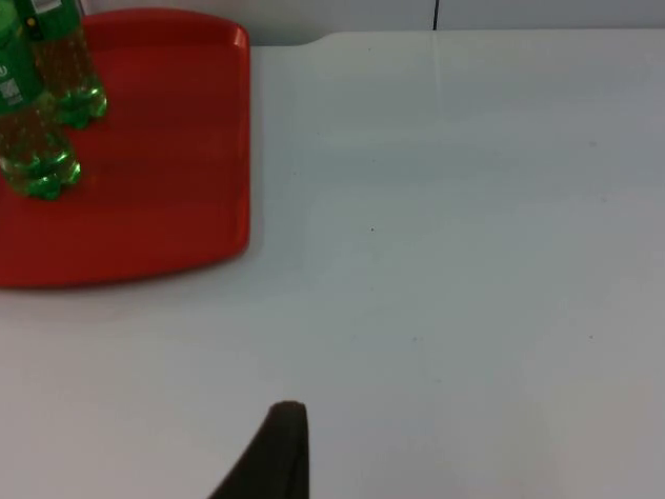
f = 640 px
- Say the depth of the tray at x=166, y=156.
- 0.600 m
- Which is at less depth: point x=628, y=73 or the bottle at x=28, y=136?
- The bottle at x=28, y=136
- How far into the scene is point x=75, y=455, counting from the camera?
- 0.408 m
